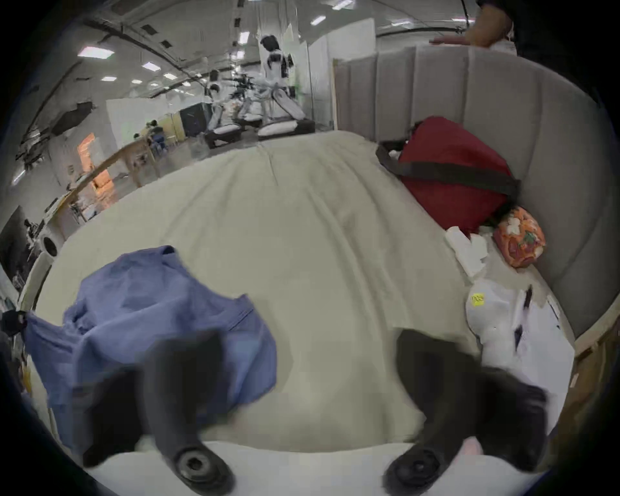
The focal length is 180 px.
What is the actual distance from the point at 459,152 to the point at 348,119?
1.932ft

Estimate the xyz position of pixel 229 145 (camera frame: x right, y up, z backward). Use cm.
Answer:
(-149.4, 191.7, -285.1)

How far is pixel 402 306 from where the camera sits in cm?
16.6

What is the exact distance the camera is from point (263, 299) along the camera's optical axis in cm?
18.3

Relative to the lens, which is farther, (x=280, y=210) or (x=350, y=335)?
(x=280, y=210)

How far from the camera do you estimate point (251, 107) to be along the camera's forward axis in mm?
3395

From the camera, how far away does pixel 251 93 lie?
9.738 ft

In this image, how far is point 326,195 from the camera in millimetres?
314

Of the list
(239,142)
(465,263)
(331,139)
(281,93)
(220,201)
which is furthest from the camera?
(239,142)

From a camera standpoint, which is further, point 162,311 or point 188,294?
point 188,294

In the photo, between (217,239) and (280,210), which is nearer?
(217,239)

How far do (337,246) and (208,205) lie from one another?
0.936ft

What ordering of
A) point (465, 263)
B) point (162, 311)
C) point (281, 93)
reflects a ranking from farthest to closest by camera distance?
point (281, 93), point (465, 263), point (162, 311)

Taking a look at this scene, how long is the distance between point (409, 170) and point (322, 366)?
0.329 meters

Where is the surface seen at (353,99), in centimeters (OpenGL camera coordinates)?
(16.5, 57.1, -53.8)

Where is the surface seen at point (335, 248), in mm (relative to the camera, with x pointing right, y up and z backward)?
(32, 0, -225)

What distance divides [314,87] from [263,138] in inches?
77.02

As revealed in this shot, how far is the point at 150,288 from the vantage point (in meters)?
0.181

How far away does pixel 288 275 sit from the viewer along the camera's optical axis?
0.664ft

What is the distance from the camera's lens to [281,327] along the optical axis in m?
0.161

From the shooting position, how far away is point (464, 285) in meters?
0.170

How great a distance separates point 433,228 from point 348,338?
213 millimetres

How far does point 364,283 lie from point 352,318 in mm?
42
